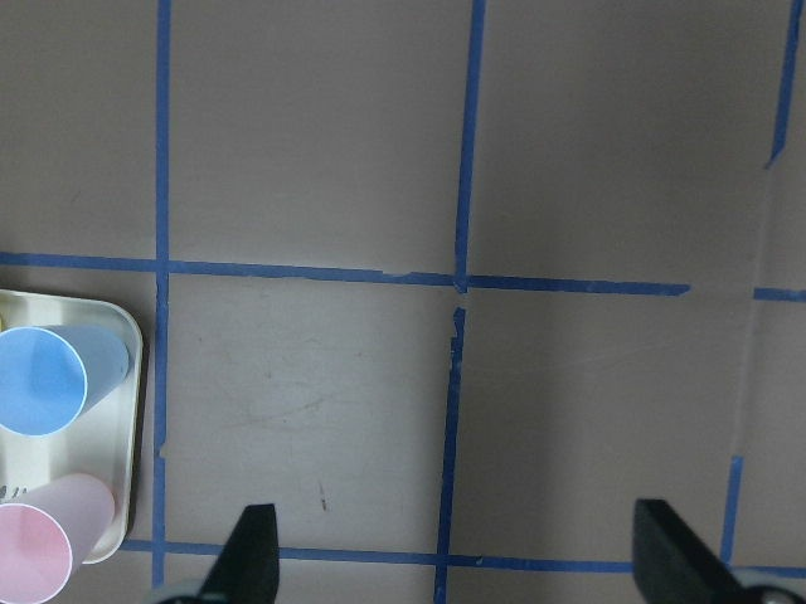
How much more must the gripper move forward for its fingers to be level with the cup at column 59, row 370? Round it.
29 centimeters
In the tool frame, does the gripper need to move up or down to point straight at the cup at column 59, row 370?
Down
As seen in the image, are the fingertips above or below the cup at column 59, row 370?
Below
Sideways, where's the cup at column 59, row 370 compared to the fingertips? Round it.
Left by 29 centimeters
